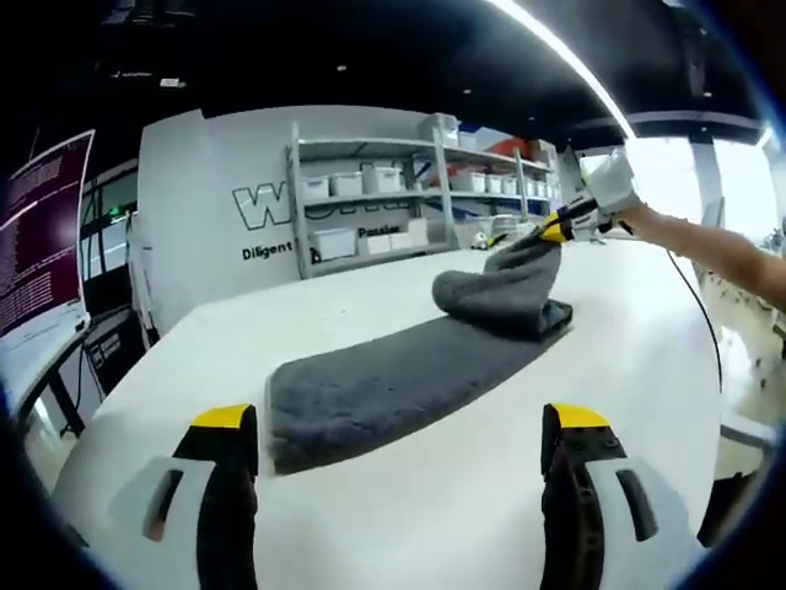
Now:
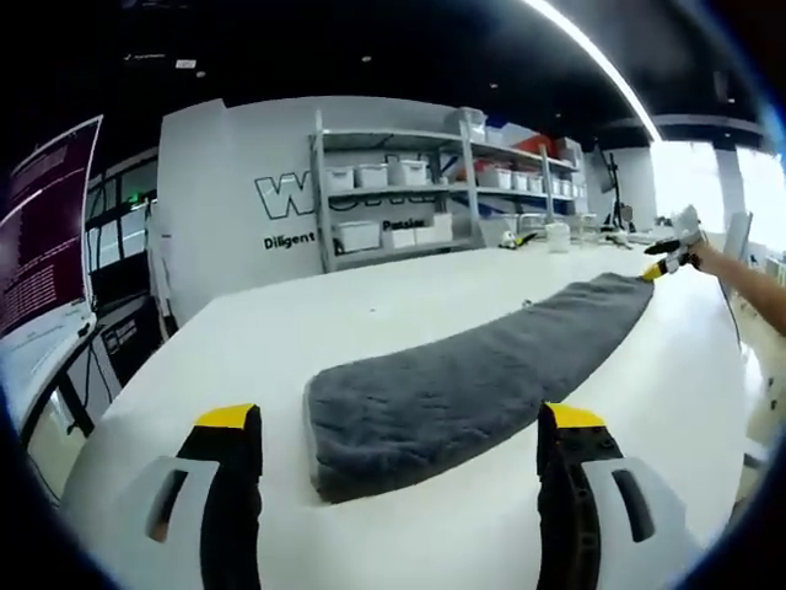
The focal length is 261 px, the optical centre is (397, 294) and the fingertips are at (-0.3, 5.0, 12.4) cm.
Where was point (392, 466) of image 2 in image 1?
[339, 438]
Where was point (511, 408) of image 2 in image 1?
[453, 387]
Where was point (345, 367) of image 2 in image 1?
[304, 360]
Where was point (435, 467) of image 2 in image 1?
[379, 439]
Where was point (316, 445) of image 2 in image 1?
[273, 425]
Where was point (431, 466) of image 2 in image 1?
[375, 438]
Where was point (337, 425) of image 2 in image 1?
[292, 408]
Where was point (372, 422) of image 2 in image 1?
[324, 403]
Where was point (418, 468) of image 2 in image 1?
[364, 440]
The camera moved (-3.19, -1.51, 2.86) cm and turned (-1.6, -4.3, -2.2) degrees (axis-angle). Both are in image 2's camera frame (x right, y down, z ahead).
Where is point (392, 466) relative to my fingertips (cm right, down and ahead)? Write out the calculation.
Same point in image 1: (339, 438)
Lens distortion: too large to triangulate
Depth: about 13.9 cm
Right of the camera: about -0.3 cm
Down from the camera: about 10.9 cm
Offset = (right, down, depth) - fingertips = (-0.3, 10.9, 13.9) - (-0.3, 5.0, 12.4) = (0.0, 5.9, 1.5) cm
Would closing now pinch that exact spot? no
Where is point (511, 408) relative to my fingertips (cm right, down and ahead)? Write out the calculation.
Same point in image 1: (453, 387)
Lens distortion: too large to triangulate
Depth: about 18.7 cm
Right of the camera: about 9.4 cm
Down from the camera: about 9.5 cm
Offset = (right, down, depth) - fingertips = (9.4, 9.5, 18.7) - (-0.3, 5.0, 12.4) = (9.7, 4.5, 6.3) cm
Would closing now pinch that exact spot? no
